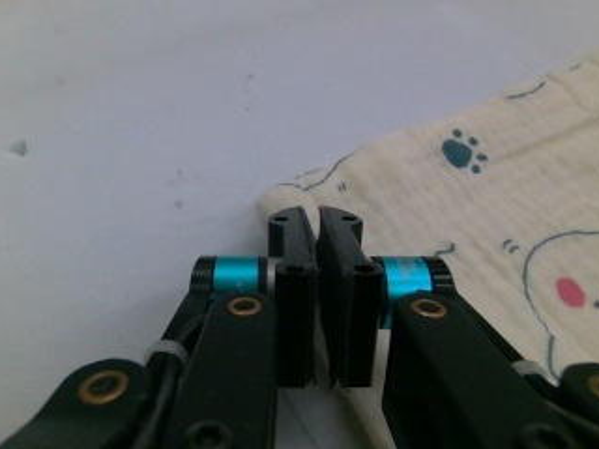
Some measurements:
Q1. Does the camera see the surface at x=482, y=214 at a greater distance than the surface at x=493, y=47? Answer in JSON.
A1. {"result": false}

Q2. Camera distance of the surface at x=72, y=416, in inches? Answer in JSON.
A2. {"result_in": 1.9}

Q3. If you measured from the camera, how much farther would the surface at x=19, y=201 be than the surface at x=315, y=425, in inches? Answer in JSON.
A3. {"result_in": 0.9}

